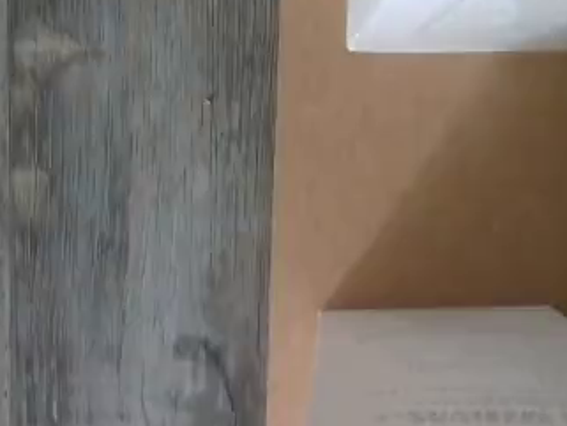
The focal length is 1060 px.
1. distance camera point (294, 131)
29.8 cm
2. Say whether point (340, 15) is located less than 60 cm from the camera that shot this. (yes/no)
Yes
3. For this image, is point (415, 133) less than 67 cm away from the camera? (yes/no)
Yes
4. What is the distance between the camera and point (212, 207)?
37.0 cm
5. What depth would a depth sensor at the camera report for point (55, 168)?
36.8 cm
